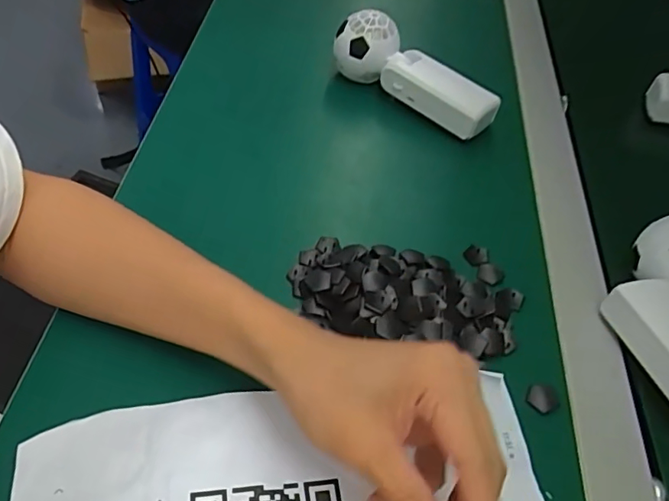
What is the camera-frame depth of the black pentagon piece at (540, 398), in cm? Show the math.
Edge pixels: (525, 399), (558, 399)
True span across the view ~ 2.1 cm
Apparent span = 558 - 525 = 33 px
Focal length ~ 520 px
Distance = focal length * true span / apparent span = 520 * 2.1 / 33 = 33.1 cm
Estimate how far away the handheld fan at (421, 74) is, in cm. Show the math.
Edge pixels: (341, 24), (484, 131)
True span across the view ~ 16.6 cm
Apparent span = sqrt((484 - 341)**2 + (131 - 24)**2) = 179 px
Distance = focal length * true span / apparent span = 520 * 16.6 / 179 = 48.2 cm
